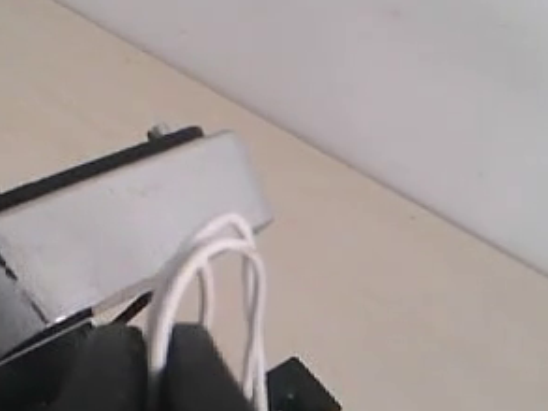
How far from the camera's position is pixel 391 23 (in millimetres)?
594

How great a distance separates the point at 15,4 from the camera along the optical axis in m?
0.823

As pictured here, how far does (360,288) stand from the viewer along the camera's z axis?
605 millimetres

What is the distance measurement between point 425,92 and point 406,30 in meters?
0.042

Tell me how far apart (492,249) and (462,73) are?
13.3 cm

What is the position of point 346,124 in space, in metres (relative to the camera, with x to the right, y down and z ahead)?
(0.051, -0.058, 0.660)

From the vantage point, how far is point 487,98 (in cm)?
58.0

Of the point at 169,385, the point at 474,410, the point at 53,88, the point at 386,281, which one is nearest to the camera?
the point at 169,385

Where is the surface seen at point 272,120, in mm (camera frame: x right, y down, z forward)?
(-1, -65, 707)

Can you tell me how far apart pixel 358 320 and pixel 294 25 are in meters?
0.207

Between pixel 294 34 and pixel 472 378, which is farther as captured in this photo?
pixel 294 34

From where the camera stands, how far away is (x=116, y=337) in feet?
0.362

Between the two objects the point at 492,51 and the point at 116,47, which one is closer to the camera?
the point at 492,51

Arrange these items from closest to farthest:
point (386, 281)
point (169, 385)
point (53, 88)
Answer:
point (169, 385)
point (386, 281)
point (53, 88)

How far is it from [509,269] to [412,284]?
6.9 cm

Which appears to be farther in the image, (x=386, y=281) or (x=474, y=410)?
(x=386, y=281)

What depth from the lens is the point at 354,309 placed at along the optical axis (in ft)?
1.943

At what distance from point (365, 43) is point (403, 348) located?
19.5cm

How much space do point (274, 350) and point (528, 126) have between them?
0.658ft

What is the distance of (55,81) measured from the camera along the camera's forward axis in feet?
2.420

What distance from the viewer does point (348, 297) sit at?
598mm

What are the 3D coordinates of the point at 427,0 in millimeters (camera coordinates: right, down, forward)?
(92, -124, 570)

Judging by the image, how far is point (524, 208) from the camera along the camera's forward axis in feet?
1.983
